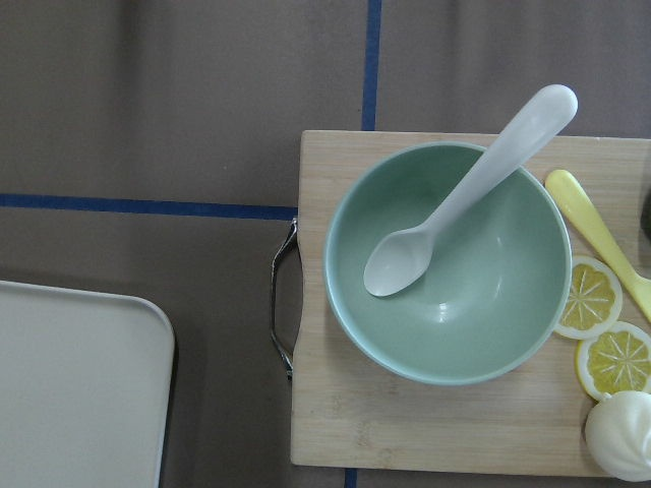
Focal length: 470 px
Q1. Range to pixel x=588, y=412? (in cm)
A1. 33.0 cm.

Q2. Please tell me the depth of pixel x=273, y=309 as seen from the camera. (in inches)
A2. 13.7 in.

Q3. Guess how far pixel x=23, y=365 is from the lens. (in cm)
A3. 35.4 cm.

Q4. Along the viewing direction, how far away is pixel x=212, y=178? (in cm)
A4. 35.4 cm.

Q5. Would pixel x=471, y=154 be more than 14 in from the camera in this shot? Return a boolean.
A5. False

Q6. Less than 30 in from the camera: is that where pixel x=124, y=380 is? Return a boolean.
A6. True

